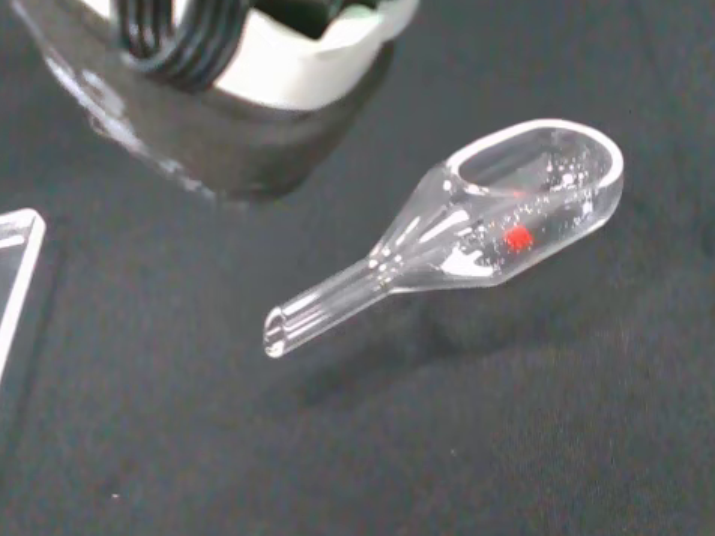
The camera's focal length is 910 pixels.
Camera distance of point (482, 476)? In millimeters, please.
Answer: Its depth is about 216 millimeters.
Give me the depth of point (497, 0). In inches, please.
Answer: It's 12.9 inches away.
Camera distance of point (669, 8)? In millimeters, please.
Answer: Roughly 297 millimeters.
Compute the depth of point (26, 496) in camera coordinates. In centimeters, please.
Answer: Close to 25.5 centimeters.
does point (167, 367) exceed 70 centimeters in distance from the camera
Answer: No
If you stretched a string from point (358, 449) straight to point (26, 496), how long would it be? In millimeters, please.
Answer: Looks like 94 millimeters.
